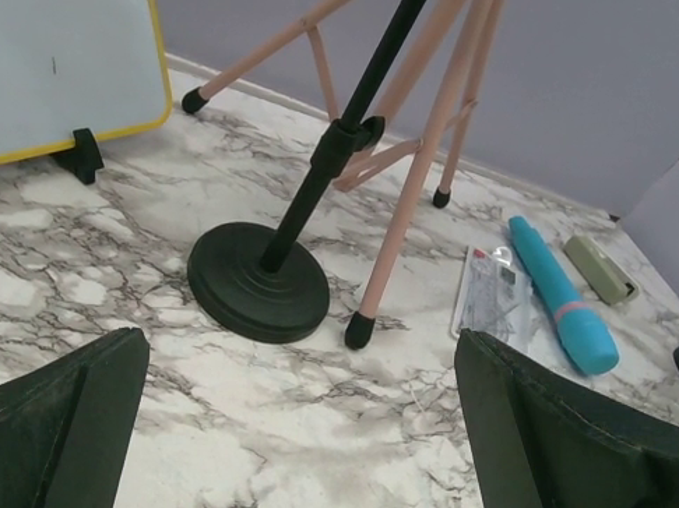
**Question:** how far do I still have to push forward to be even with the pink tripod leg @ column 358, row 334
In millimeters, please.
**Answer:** Looks like 149 millimeters.

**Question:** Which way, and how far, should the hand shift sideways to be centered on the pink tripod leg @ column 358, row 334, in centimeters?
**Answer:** 3.2 centimeters to the right or so.

